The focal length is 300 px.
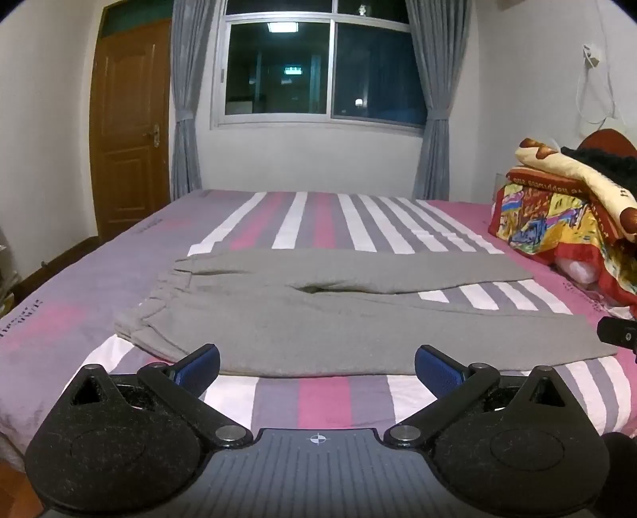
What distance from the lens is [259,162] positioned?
6.604 feet

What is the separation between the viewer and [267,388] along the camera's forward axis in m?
0.312

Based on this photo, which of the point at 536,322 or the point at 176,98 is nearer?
the point at 536,322

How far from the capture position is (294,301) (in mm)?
481

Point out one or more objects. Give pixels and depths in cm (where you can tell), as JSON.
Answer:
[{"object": "wooden door", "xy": [127, 128], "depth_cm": 177.7}, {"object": "window", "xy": [326, 68]}, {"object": "bed", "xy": [318, 401], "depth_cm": 29.9}, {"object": "pants", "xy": [318, 318], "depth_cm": 44.4}]

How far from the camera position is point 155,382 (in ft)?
0.252

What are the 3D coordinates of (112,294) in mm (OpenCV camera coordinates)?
(-394, 40, 469)

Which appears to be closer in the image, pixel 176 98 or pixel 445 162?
pixel 176 98

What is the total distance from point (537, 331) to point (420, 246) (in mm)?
418

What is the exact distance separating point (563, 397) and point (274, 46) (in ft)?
8.053

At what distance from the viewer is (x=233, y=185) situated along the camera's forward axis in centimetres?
206.0

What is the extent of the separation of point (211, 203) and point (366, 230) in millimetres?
671

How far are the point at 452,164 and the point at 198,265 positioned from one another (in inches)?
84.77

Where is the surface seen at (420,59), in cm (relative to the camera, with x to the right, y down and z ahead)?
(74.1, -158.9, 172.8)

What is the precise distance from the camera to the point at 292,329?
1.353 feet

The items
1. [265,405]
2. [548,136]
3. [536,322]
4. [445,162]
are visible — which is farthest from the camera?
[445,162]

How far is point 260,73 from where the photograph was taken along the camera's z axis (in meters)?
1.832

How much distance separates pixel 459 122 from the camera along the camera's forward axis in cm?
196.8
